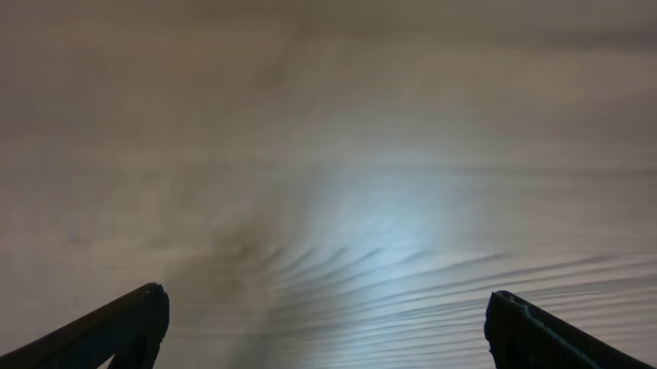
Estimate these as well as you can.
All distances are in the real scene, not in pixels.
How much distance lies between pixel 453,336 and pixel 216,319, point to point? 22.5 cm.
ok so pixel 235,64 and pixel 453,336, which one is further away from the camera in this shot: Pixel 235,64.
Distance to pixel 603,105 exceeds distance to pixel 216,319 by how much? 7.5 cm.
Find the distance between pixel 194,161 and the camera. 34.5 cm.
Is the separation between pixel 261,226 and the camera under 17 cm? No.
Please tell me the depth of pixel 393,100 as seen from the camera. 37.2 cm.
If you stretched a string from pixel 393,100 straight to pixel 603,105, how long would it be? 24.8 cm.
